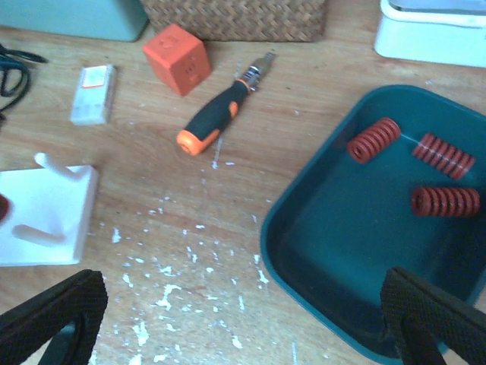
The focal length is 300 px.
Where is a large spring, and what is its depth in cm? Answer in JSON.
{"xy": [434, 151], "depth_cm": 30.7}
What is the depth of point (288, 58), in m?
0.422
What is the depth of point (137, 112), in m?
0.417
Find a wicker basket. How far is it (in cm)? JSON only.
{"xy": [263, 20], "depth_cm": 39.8}
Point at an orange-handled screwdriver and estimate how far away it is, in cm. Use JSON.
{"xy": [213, 118], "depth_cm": 35.4}
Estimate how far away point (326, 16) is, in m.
0.447
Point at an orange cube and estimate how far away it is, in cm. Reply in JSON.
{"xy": [176, 55], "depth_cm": 37.0}
